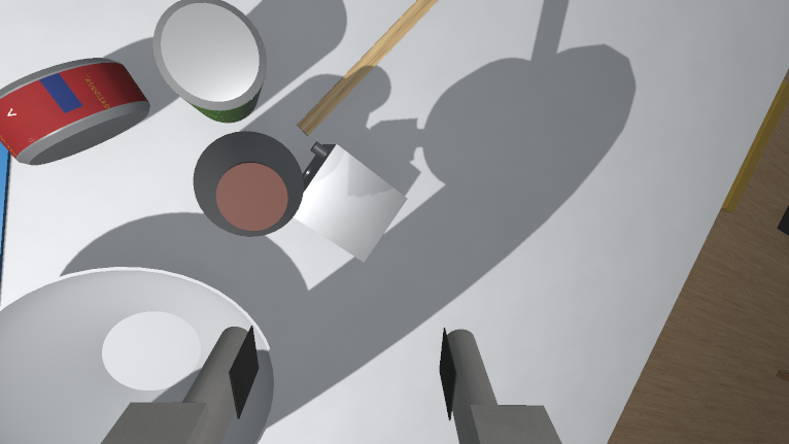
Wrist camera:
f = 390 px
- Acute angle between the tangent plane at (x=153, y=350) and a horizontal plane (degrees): 0
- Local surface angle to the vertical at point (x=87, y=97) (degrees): 61
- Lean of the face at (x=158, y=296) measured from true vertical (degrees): 44
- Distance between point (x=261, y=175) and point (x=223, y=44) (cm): 8
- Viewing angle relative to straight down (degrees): 23
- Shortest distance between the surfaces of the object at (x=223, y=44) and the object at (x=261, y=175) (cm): 1
